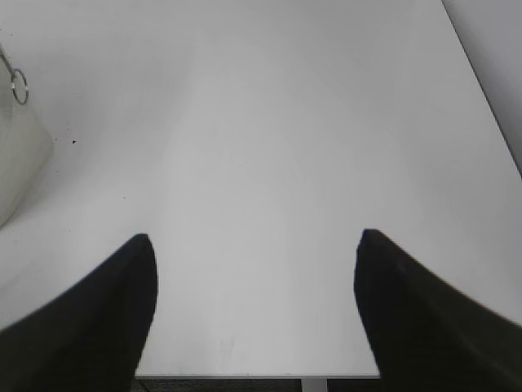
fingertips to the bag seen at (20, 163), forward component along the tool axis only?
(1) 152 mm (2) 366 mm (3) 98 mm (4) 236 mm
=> (4)
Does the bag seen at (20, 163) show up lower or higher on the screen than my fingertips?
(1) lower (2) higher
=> (2)
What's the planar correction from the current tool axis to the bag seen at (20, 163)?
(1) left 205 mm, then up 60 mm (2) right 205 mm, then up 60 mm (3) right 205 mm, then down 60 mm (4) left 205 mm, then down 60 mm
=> (4)
